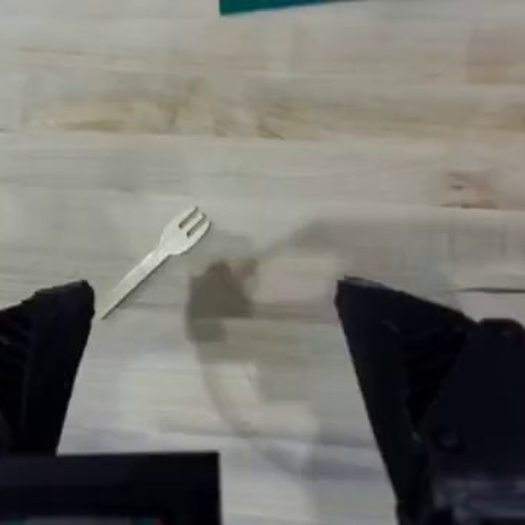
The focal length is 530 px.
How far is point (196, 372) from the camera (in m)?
0.403
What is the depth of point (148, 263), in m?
0.407
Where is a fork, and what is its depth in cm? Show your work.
Position in the image: (190, 225)
Opposite edges: (99, 316), (202, 213)
Size in pixels = √((202 - 99)² + (316 - 213)²) = 146 px
Physical size ≈ 11.2 cm
Distance from the camera = focal length × physical size / size in pixels = 530 × 11.2 / 146 = 40.7 cm
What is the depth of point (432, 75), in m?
0.391
